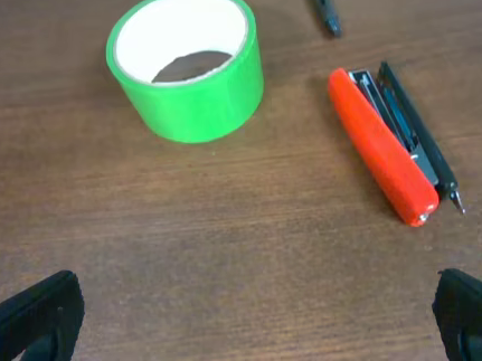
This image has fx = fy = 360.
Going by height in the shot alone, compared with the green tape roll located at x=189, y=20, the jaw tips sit lower.
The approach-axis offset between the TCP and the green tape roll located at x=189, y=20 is 19.3 centimeters.
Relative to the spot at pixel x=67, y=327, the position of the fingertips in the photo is higher.
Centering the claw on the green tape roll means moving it 5.1 centimeters to the left and 5.0 centimeters up.
